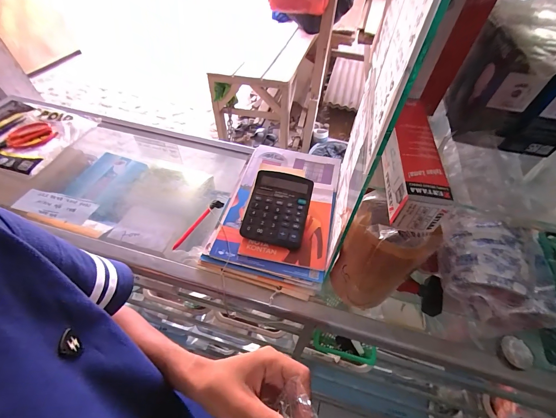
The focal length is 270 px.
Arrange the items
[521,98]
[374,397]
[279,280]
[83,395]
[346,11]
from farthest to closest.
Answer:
[346,11] > [374,397] > [279,280] > [521,98] > [83,395]

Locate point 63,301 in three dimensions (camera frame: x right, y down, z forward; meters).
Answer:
(-0.200, 0.086, 0.252)

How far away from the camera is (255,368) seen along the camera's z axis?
27.9 cm

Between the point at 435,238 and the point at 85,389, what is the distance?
1.270ft

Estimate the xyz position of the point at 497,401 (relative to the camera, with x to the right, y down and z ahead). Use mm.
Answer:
(591, 517, 726)

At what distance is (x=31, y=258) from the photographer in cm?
23.1

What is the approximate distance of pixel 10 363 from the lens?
0.192 metres

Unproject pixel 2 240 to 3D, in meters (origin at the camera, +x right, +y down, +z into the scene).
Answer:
(-0.219, 0.025, 0.214)

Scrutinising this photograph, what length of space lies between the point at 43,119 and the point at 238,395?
2.901ft

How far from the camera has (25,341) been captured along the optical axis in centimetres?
20.9

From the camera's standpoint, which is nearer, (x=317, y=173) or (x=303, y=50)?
(x=317, y=173)

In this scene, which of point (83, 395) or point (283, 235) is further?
point (283, 235)

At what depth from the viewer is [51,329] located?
23.3 centimetres

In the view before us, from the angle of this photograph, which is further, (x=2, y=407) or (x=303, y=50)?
(x=303, y=50)

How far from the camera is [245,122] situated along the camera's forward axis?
8.579ft

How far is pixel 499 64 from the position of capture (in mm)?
275

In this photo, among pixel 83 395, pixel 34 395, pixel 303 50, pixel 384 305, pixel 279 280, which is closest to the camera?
pixel 34 395

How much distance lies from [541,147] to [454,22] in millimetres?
187

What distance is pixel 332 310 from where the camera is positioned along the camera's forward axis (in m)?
0.461

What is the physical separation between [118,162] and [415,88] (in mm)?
887

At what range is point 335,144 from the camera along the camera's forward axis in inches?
88.42

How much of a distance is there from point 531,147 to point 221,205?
20.20 inches

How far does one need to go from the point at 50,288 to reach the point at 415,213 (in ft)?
1.091
